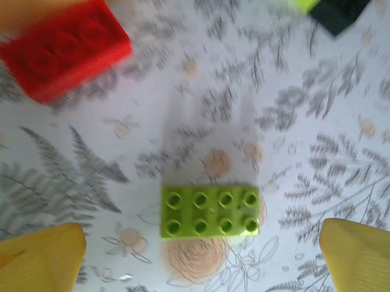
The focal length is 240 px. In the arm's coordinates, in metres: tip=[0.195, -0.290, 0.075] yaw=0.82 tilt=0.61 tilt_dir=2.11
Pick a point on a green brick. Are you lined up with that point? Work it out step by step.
Green brick: at (210, 211)
Spot straight below the gripper: (184, 214)
Error right in the image ≈ 0.016 m
Error up in the image ≈ 0.001 m
Image right, in the arm's axes = (cos(yaw), sin(yaw)) = (cos(0.82), sin(0.82)) = (0.682, 0.731)
Image up, in the arm's axes = (-sin(yaw), cos(yaw)) = (-0.731, 0.682)
Move = error right · image right + error up · image up = 0.016 · (0.682, 0.731) + 0.001 · (-0.731, 0.682) = (0.010, 0.012) m
Goal = tip + move = (0.195, -0.290) + (0.010, 0.012) = (0.205, -0.278) m
Length of the move = √(0.010² + 0.012²) = 0.016 m
Lined up (within 0.02 m)? 0.016 < 0.02, so yes
